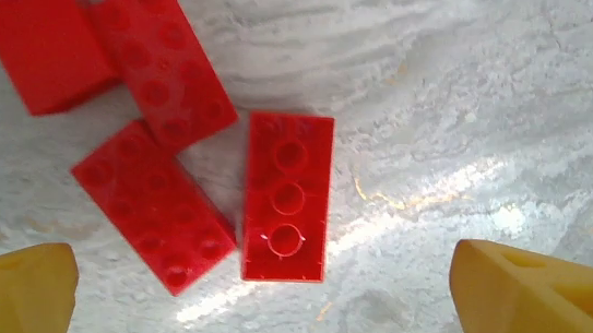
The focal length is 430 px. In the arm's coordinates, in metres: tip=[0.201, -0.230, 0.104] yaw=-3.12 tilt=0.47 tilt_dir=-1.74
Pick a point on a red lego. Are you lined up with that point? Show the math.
Red lego: at (289, 151)
Going straight down, the gripper lands at: (244, 199)
Error right in the image ~ 0.017 m
Error up in the image ~ 0.019 m
Image right, in the arm's axes = (cos(yaw), sin(yaw)) = (cos(-3.12), sin(-3.12)) = (-1.000, -0.022)
Image up, in the arm's axes = (-sin(yaw), cos(yaw)) = (0.022, -1.000)
Move = error right * image right + error up * image up = 0.017 * (-1.000, -0.022) + 0.019 * (0.022, -1.000) = (-0.017, -0.019) m
Goal = tip + move = (0.201, -0.230) + (-0.017, -0.019) = (0.184, -0.249) m
Length of the move = sqrt((-0.017)**2 + (-0.019)**2) = 0.025 m
Lined up (within 0.02 m)? 0.025 >= 0.02, so no
